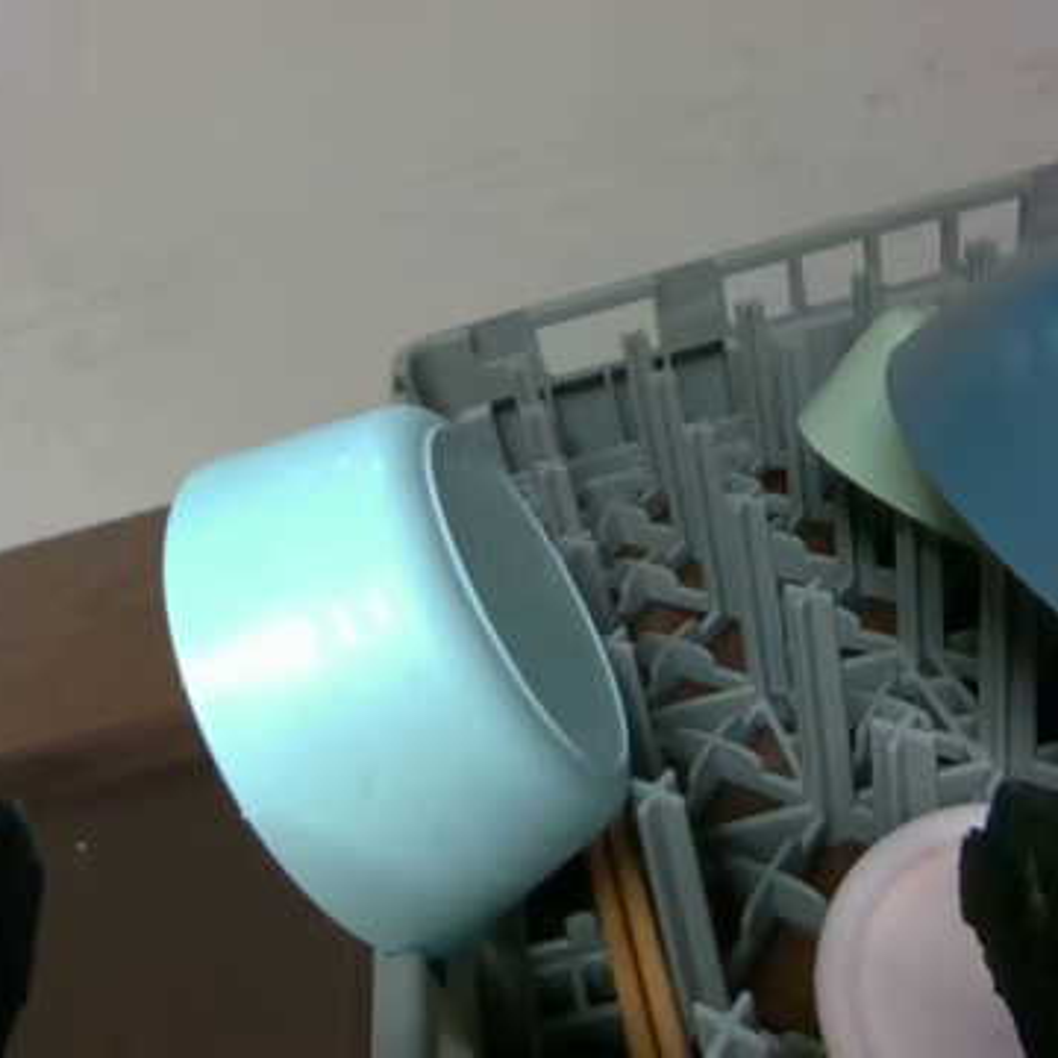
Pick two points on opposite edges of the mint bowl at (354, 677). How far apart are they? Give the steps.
True size ~ 10.1 cm
Edge pixels: (289, 438), (501, 910)
Size in pixels = sqrt((501 - 289)**2 + (910 - 438)**2) = 517 px
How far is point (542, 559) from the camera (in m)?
0.230
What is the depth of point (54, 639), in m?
0.520
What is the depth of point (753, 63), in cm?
53.6
